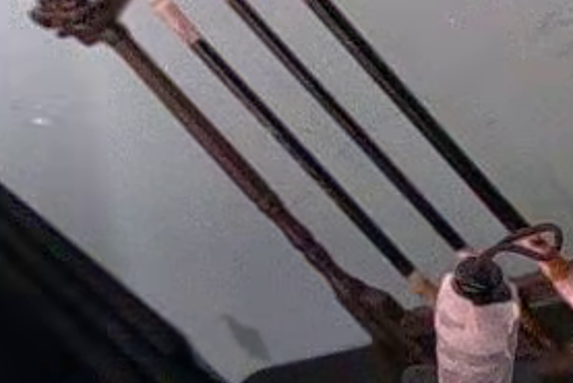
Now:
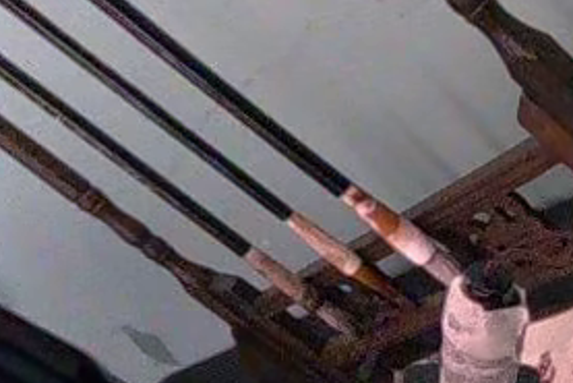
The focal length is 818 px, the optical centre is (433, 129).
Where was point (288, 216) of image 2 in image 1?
[460, 247]
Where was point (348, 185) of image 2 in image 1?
[526, 228]
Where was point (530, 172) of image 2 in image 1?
out of view
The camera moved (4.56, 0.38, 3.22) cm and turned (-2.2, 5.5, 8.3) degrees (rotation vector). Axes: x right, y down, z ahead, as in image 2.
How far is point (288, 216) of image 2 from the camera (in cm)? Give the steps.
Same point in image 1: (460, 247)
Lens distortion: small
With the camera's turn undone = (460, 247) rotated by (2.2, -5.5, -8.3) degrees = (396, 216)
Disparity in x = 396 − 288 = 108 px
Pixels from centre = 396 − 433 = -37 px
Depth = (focal length × move right − pixels from centre × move ahead) / disparity = (818 × 4.56 − (-37) × 3.22) / 108 = (3730.08 − (-119.14)) / 108 = 3849.22 / 108 = 35.6 cm
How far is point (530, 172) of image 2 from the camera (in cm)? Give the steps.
Same point in image 1: out of view, so can't triangulate
Estimated depth ≈ 29.4 cm
